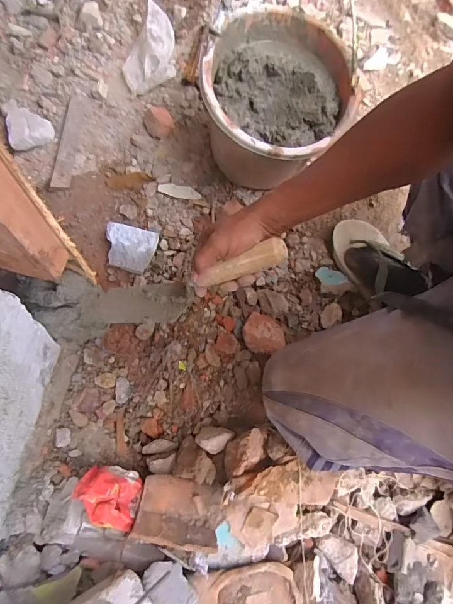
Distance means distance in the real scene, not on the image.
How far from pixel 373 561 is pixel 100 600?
0.391 metres

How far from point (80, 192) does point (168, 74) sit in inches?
12.37

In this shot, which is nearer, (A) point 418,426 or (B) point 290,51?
(A) point 418,426

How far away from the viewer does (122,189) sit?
0.722 meters

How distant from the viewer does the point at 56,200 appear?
0.709 metres

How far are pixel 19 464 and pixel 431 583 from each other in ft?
1.985

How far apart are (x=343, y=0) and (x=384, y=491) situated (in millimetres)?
1052

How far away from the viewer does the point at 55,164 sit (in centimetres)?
71.5

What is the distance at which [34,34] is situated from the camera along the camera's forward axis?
0.823 meters

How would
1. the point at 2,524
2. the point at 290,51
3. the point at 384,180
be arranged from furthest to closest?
the point at 290,51
the point at 2,524
the point at 384,180

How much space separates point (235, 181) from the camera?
0.720 meters

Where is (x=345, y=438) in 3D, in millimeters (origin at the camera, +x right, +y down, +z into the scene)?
(148, 170, 473)

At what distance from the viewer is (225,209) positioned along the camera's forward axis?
702 millimetres

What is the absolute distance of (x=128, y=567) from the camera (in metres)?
0.523

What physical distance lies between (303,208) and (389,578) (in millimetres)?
554

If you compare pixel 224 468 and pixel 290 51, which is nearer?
pixel 224 468

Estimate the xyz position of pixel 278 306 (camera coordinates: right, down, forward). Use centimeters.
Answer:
(9.1, 0.8, 66.7)

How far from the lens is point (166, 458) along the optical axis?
57.7 centimetres

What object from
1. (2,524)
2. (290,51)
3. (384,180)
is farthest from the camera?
(290,51)

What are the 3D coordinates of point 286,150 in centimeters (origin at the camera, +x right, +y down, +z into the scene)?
(8.7, -22.0, 54.9)

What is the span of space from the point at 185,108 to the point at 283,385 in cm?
58.4

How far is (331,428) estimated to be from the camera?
48.2cm
